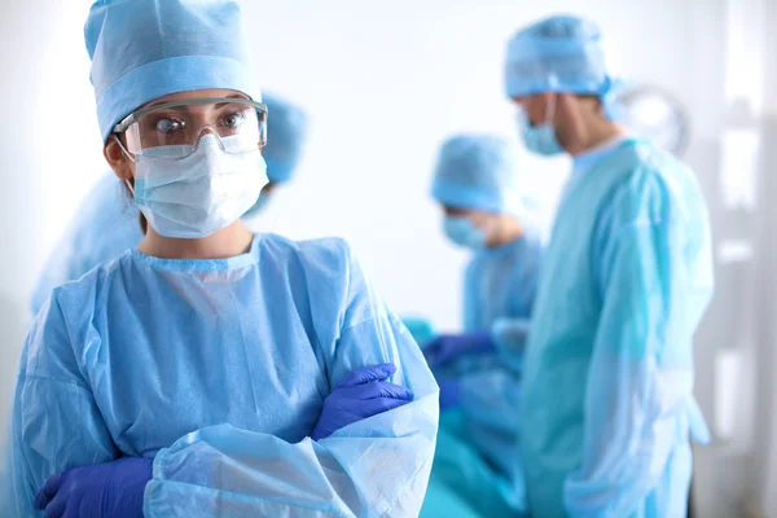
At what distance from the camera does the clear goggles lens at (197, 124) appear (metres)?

roughly 1.253 metres

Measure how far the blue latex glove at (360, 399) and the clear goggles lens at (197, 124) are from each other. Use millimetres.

roughly 368 millimetres

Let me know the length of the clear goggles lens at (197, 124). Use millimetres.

roughly 177 millimetres

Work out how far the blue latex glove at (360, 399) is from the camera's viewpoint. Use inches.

roughly 47.4 inches

